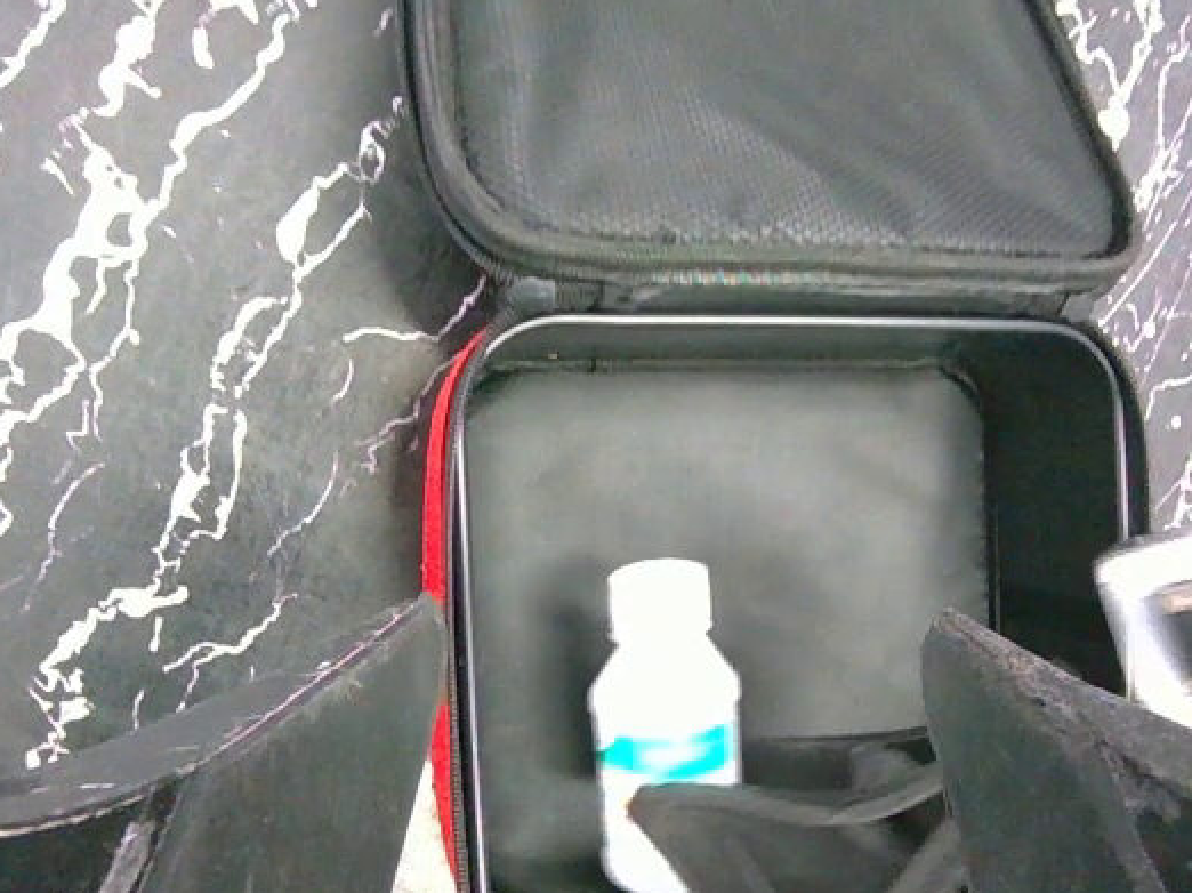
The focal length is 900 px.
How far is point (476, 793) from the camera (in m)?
0.257
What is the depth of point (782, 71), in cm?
30.5
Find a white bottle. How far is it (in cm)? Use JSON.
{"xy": [667, 693], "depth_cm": 26.9}
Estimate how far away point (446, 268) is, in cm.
32.8
